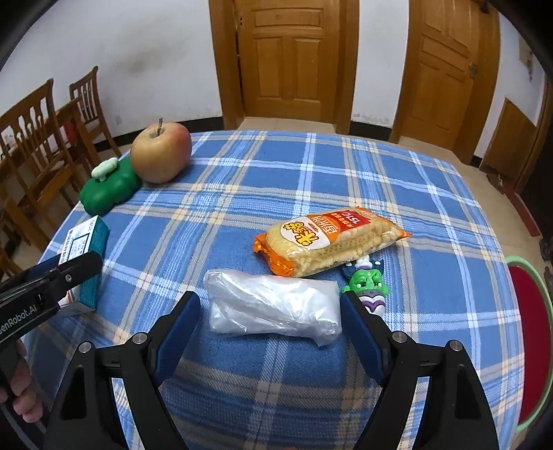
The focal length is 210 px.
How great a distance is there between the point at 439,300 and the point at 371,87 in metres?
1.59

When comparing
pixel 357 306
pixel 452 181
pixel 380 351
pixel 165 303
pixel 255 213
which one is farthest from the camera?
pixel 452 181

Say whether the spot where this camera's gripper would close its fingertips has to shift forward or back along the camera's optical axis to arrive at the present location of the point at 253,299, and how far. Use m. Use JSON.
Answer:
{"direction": "back", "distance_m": 0.030}

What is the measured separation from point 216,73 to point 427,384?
1.75 m

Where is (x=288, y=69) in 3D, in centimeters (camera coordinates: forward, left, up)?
(130.2, -13.3, 131.7)

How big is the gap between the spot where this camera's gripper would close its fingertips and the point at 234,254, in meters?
0.04

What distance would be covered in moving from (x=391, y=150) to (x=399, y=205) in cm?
12.2

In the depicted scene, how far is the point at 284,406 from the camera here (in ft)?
0.28

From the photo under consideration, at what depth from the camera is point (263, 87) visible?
1.47 meters

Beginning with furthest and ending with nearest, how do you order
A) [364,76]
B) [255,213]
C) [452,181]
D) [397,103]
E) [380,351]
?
[397,103], [364,76], [452,181], [255,213], [380,351]

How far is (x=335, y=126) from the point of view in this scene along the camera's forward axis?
4.856 ft

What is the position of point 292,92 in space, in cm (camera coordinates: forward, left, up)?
(145.9, -16.6, 118.0)

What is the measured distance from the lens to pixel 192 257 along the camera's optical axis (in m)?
0.15

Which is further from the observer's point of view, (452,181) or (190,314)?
(452,181)

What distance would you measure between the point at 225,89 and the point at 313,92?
697mm

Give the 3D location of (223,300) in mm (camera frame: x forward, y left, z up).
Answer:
(102, 24, -32)

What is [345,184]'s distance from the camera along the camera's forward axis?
194 mm

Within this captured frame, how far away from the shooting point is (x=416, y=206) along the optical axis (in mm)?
173

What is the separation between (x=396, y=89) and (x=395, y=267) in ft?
5.38

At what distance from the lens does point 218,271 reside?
10.4 centimetres

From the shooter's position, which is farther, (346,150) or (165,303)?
(346,150)

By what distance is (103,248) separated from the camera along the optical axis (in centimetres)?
15.6

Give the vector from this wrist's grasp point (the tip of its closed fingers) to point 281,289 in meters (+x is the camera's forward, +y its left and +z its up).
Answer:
(-0.029, -0.003, 0.011)

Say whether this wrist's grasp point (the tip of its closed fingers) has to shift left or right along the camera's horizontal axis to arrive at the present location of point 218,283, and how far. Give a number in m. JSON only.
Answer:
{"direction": "left", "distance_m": 0.027}

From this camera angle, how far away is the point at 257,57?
4.138ft

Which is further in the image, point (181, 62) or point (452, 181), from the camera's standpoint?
point (181, 62)

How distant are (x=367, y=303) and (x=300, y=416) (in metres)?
0.07
